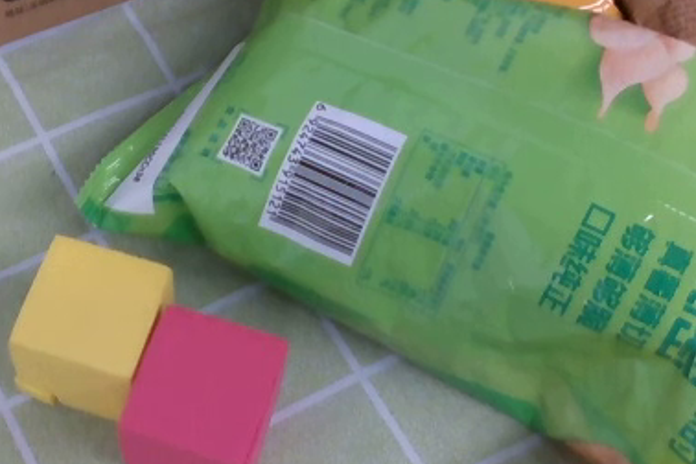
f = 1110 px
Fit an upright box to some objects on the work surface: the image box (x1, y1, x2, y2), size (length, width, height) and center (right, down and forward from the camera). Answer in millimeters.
yellow cube: [9, 236, 173, 422], [38, 36, 37], [-73, 31, 316] mm

